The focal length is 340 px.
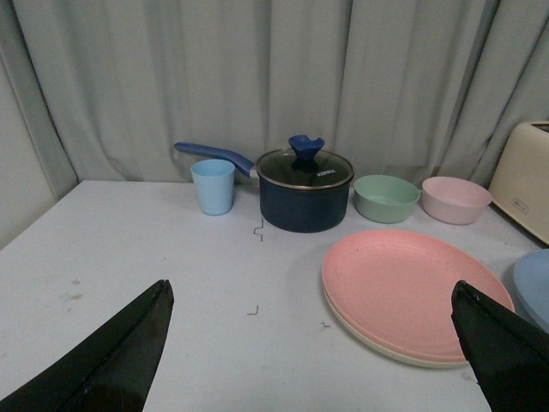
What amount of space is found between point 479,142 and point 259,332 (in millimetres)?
544

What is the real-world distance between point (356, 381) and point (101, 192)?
1.937 feet

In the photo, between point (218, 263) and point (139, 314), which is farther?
point (218, 263)

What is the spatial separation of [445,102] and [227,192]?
411 millimetres

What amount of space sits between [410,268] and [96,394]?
487 mm

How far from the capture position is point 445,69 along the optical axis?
568 mm

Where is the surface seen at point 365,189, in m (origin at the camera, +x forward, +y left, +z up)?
(0.673, -0.179, 0.043)

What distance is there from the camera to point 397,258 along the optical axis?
1.669 feet

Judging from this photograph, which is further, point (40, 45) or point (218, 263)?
point (40, 45)

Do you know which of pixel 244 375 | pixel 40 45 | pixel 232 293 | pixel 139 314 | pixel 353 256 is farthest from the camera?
pixel 40 45

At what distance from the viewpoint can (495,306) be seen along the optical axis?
0.086 m

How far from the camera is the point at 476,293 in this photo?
0.091 metres

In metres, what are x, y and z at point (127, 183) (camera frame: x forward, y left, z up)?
(0.728, 0.314, 0.059)

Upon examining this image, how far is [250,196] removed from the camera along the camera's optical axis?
2.248 feet

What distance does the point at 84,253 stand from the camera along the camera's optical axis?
0.526 meters

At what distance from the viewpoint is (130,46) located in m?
0.553

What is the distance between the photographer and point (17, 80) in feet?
1.804

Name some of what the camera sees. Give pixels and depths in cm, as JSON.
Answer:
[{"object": "pink plate", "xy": [413, 287], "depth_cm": 45.6}]
